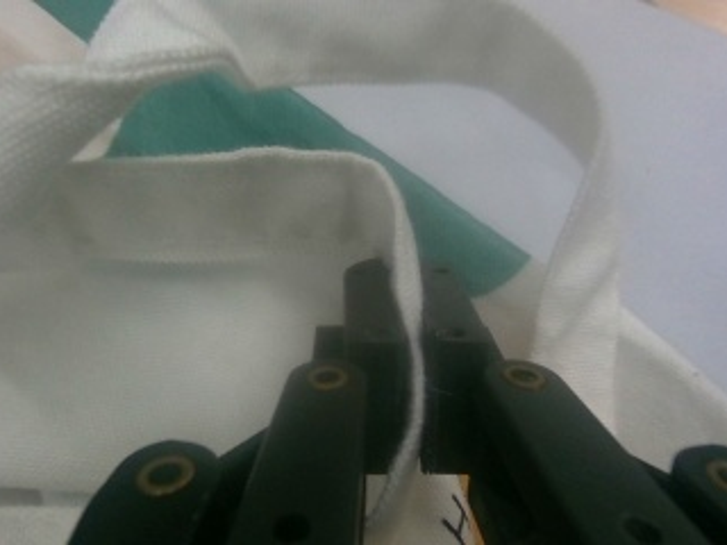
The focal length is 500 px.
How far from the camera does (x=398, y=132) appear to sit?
0.179 meters

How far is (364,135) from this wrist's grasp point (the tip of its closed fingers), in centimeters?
8.6

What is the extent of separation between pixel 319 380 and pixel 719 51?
0.733 ft

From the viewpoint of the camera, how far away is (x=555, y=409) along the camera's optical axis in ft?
0.209

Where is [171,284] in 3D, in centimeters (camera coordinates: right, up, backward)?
(-5.1, -0.3, -12.9)

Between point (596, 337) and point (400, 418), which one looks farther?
point (596, 337)

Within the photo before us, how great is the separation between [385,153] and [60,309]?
0.110m

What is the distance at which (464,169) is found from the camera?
172 mm

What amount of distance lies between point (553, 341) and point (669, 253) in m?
0.071

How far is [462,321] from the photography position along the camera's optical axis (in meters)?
0.081

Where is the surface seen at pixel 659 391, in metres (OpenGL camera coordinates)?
(0.067, -0.027, -0.113)

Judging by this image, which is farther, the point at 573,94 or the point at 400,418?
the point at 573,94

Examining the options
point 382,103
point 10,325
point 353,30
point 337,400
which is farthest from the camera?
point 382,103

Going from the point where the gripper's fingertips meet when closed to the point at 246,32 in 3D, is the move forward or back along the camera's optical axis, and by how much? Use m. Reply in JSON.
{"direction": "forward", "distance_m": 0.034}

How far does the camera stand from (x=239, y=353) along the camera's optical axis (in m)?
0.122

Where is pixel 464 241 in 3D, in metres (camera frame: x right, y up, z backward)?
(0.028, 0.009, -0.140)

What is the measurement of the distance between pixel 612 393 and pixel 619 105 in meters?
0.125

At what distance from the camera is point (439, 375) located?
2.94 inches

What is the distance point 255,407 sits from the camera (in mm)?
114

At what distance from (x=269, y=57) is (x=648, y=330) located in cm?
13.6

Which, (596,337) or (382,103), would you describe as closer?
(596,337)

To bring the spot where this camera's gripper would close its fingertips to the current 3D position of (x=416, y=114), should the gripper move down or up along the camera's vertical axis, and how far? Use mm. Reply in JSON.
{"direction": "up", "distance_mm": 65}

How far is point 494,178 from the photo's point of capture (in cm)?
17.0

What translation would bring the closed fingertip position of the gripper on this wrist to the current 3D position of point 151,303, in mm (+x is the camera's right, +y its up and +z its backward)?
(-61, -2, -14)

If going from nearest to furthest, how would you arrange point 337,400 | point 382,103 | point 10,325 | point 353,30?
point 337,400 < point 10,325 < point 353,30 < point 382,103

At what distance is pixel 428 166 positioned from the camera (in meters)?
0.172

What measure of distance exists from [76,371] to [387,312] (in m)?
0.080
